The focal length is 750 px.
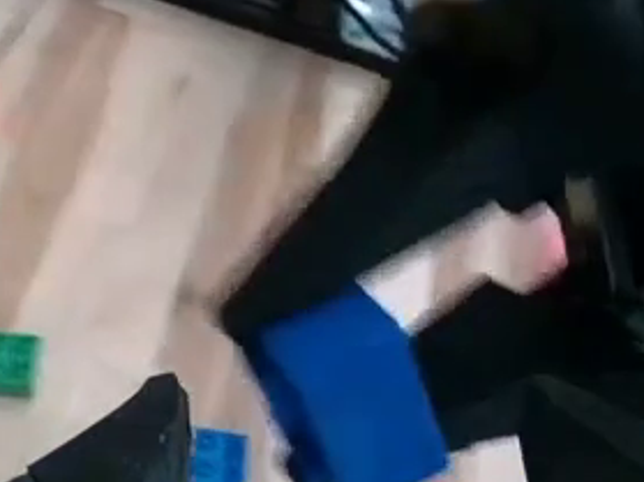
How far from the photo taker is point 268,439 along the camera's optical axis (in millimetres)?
447

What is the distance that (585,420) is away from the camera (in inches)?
3.49

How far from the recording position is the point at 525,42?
13.1cm

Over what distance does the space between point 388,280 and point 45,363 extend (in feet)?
0.813

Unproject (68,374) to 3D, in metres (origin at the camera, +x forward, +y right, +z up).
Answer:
(0.432, -0.151, -0.080)

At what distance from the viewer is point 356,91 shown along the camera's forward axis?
0.667 metres

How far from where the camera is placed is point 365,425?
0.128 metres

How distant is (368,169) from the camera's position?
14.3cm

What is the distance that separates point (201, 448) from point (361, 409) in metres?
0.304

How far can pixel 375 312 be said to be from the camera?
5.14 inches

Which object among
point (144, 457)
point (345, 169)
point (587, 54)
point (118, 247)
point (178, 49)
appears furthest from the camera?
point (178, 49)

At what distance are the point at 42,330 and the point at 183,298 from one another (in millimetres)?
92

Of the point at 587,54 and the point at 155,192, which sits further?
the point at 155,192

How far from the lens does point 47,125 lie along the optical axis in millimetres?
540

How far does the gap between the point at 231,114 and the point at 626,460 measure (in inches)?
21.65

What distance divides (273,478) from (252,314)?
0.328m

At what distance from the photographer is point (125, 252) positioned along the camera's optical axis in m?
0.495

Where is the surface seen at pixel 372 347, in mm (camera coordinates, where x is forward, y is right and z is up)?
(126, 8, -18)

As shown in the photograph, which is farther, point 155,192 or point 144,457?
point 155,192

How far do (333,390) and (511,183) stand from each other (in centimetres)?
4.7

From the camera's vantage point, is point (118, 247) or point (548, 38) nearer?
point (548, 38)

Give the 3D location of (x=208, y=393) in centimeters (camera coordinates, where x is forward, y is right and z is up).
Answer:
(45.3, -7.0, -9.4)

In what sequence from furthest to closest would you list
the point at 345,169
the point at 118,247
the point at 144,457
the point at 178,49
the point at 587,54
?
1. the point at 178,49
2. the point at 118,247
3. the point at 345,169
4. the point at 587,54
5. the point at 144,457
